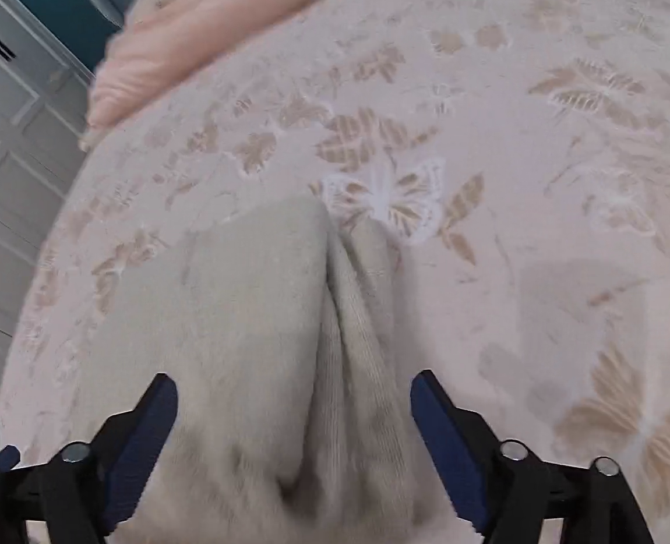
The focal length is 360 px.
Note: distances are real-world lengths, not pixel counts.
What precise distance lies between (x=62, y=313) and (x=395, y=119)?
52.0cm

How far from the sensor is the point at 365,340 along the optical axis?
0.197 meters

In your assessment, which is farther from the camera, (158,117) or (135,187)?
(158,117)

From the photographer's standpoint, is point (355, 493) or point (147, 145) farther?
point (147, 145)

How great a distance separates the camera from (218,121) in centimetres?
51.5

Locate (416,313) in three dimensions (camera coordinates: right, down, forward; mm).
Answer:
(53, 26, 229)

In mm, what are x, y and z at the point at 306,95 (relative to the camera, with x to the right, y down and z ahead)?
(-33, -234, 440)

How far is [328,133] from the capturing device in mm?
370

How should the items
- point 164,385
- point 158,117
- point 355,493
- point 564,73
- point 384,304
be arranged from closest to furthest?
point 164,385
point 355,493
point 384,304
point 564,73
point 158,117

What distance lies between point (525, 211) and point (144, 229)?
0.434 metres

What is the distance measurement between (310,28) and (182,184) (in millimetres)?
429

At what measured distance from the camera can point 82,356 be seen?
347 millimetres

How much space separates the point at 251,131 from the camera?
1.457 ft

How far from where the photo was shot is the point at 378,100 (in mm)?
369

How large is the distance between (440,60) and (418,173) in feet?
0.647

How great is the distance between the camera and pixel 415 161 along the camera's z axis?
300 mm

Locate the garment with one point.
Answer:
[268, 336]

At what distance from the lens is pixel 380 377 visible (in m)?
0.186
